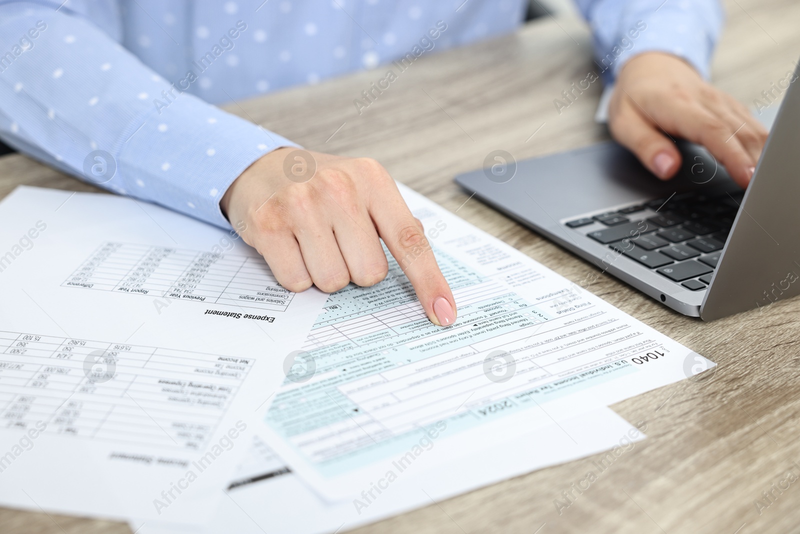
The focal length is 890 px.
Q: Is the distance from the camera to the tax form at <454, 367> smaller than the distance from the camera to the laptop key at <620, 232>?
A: Yes.
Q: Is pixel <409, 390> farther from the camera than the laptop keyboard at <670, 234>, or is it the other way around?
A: The laptop keyboard at <670, 234>.
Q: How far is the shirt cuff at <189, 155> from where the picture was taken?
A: About 555 millimetres.
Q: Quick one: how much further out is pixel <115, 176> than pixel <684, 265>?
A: About 85 millimetres.
